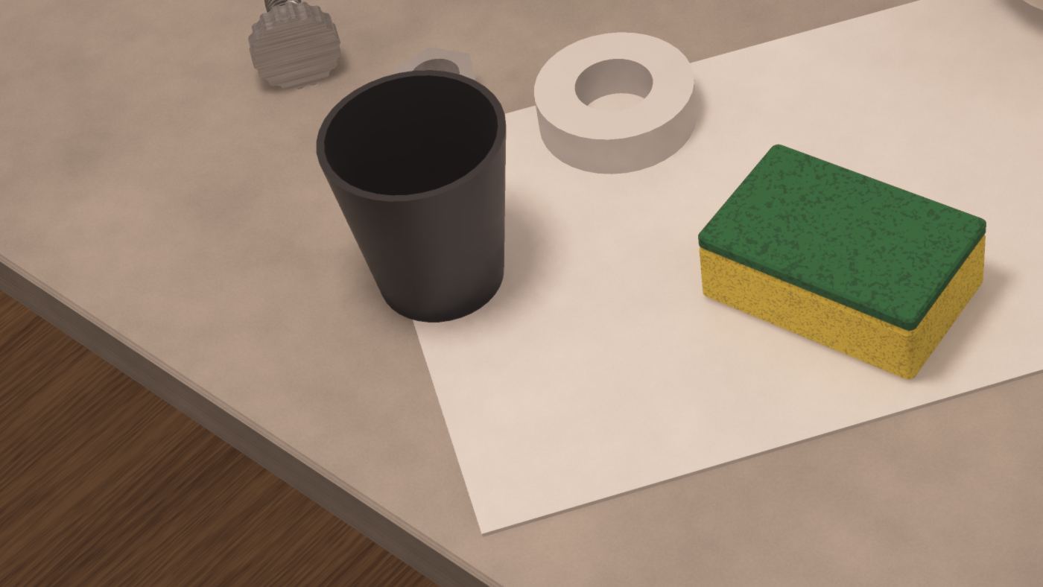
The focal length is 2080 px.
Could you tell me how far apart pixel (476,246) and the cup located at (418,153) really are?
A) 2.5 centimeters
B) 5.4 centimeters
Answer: B
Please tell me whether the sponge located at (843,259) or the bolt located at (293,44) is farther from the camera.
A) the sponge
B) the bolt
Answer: B
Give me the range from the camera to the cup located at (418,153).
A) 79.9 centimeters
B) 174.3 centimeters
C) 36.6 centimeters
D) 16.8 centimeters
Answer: A
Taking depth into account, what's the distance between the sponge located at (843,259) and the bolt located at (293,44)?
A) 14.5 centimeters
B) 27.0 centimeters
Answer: B
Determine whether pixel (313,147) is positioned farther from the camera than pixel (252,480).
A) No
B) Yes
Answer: A
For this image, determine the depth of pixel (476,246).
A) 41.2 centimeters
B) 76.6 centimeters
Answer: B
